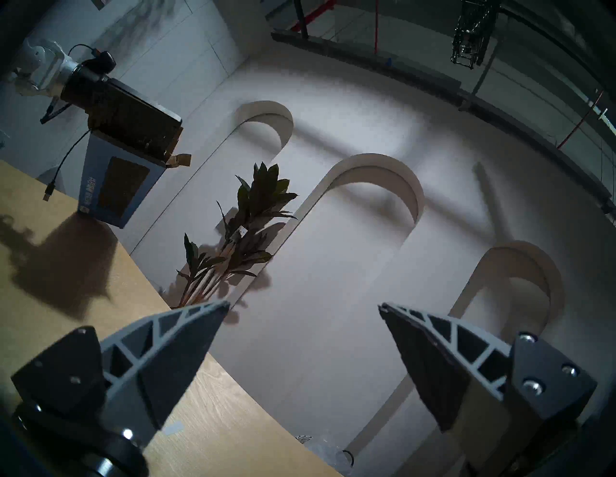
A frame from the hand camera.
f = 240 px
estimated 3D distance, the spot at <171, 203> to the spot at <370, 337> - 2.27 m
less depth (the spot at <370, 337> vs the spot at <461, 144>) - The spot at <370, 337>
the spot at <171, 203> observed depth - 2.37 m
